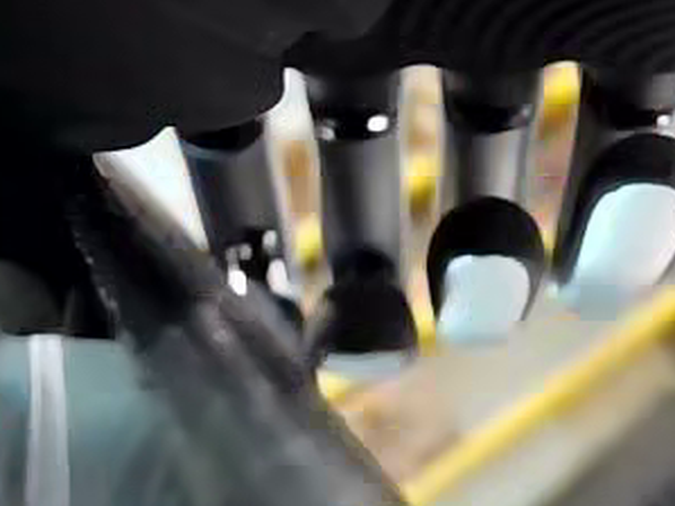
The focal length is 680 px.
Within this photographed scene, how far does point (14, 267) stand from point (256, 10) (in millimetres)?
48

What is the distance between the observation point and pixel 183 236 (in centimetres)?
10.2

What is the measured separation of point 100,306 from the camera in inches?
3.69

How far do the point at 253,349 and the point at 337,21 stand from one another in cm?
6.2

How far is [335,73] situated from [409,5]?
19 mm

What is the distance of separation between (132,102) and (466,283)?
0.064 meters

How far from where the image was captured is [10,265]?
0.090 m

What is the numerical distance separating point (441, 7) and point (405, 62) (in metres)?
0.016

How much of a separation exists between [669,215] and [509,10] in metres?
0.041

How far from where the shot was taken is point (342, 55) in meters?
0.101

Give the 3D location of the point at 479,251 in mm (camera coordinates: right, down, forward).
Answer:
(24, 0, 114)

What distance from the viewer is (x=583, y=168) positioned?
11.6cm

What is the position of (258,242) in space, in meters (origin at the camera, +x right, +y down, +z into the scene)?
(-0.019, -0.002, 0.174)

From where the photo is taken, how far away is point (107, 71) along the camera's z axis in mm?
66

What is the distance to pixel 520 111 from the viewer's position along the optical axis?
0.123m

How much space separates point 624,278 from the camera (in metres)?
0.111

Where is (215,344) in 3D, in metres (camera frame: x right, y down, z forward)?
(-0.015, 0.011, 0.084)

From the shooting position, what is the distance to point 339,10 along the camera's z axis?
71 mm
